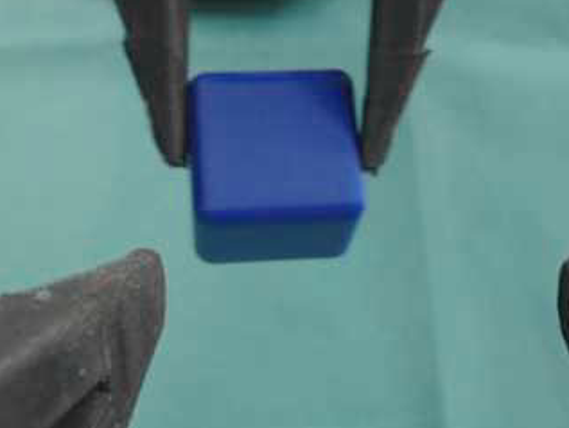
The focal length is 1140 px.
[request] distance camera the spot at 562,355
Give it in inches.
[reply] 19.5
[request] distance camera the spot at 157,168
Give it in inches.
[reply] 22.1
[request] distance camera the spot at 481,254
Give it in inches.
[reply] 20.8
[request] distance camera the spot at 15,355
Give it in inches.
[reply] 4.5
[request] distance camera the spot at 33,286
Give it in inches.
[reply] 20.3
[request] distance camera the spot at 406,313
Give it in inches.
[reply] 20.0
